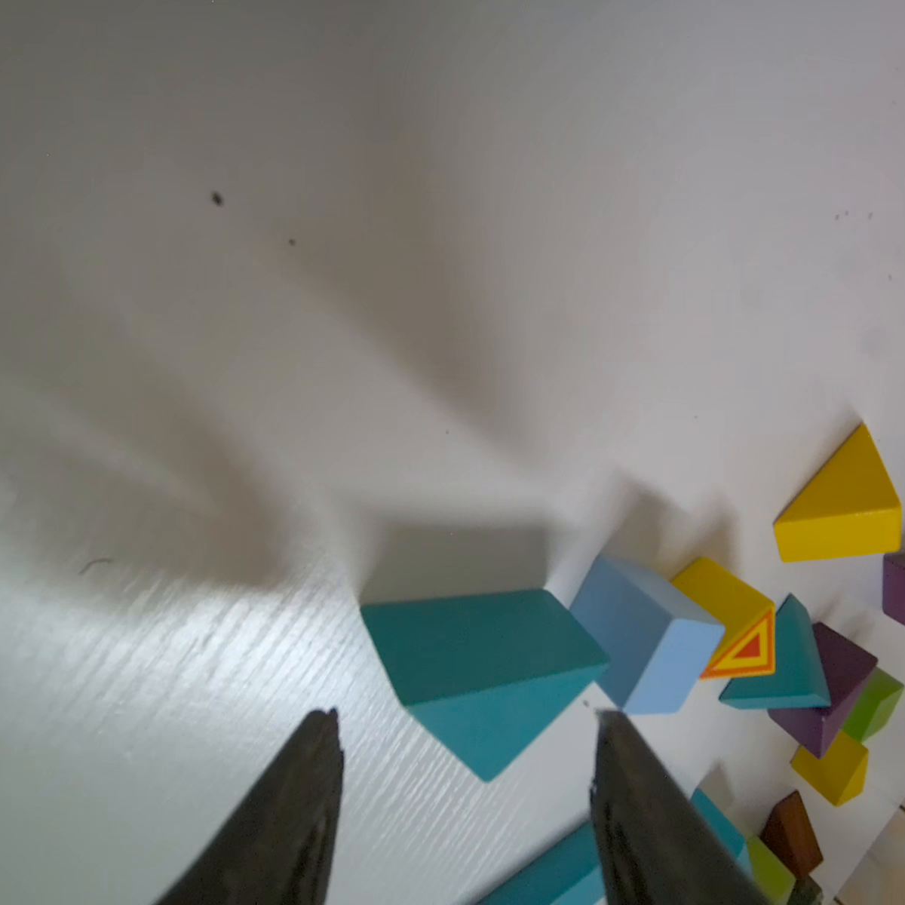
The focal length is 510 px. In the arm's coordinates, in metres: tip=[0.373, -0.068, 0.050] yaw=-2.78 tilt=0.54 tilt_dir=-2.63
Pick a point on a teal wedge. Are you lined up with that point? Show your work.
Teal wedge: at (483, 673)
Going straight down, the gripper lands at: (448, 705)
Gap right in the picture ≈ 0.009 m
Gap up in the picture ≈ 0.000 m
Picture right, in the arm's axes = (cos(yaw), sin(yaw)) = (cos(-2.78), sin(-2.78)) = (-0.935, -0.354)
Picture up, in the arm's axes = (-sin(yaw), cos(yaw)) = (0.354, -0.935)
Move = gap right · picture right + gap up · picture up = 0.009 · (-0.935, -0.354) + 0.000 · (0.354, -0.935) = (-0.008, -0.003) m
Goal = tip + move = (0.373, -0.068) + (-0.008, -0.003) = (0.365, -0.071) m
Distance to move = √((-0.008)² + (-0.003)²) = 0.009 m
Lined up (within 0.02 m)? 0.009 < 0.02, so yes
